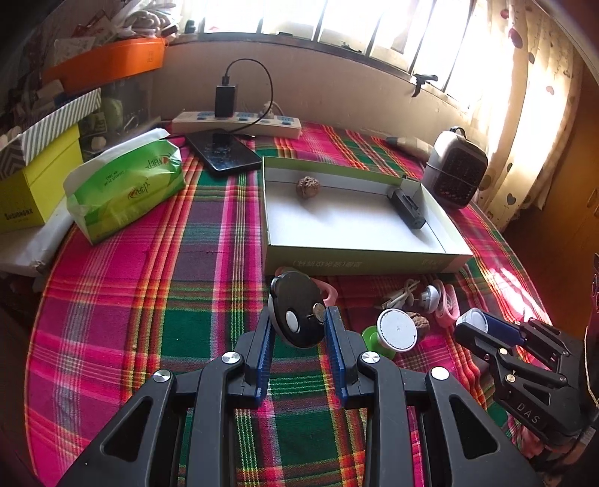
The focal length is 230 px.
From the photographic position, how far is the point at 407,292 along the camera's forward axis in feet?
0.625

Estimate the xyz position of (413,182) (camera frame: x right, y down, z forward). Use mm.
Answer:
(174, -109, 308)

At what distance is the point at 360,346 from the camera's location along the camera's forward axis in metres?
0.086

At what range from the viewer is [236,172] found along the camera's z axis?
281 mm

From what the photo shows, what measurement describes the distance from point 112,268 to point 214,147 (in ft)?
0.770

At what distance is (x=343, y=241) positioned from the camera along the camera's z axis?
23.5 centimetres

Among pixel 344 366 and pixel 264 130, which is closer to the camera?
pixel 344 366

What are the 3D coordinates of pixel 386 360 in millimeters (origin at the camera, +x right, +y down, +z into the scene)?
(32, 39, 74)

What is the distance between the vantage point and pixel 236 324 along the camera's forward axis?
6.15 inches

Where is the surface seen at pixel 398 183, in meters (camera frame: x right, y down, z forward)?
(0.147, -0.105, 0.306)

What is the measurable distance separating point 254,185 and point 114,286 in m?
0.193

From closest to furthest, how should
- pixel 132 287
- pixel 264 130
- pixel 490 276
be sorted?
pixel 132 287 → pixel 490 276 → pixel 264 130

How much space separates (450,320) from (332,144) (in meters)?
0.387

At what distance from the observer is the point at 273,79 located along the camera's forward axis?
43.7 cm

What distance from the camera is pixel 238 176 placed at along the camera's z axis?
278 millimetres

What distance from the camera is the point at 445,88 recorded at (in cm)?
46.4

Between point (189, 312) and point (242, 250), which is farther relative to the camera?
point (242, 250)

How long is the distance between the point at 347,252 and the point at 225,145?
26.6cm

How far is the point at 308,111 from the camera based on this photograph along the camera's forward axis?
51.2 centimetres

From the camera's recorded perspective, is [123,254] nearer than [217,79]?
Yes

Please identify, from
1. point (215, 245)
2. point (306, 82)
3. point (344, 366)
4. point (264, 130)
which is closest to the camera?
point (344, 366)

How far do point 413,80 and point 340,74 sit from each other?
219 mm

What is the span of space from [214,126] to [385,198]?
12.87 inches
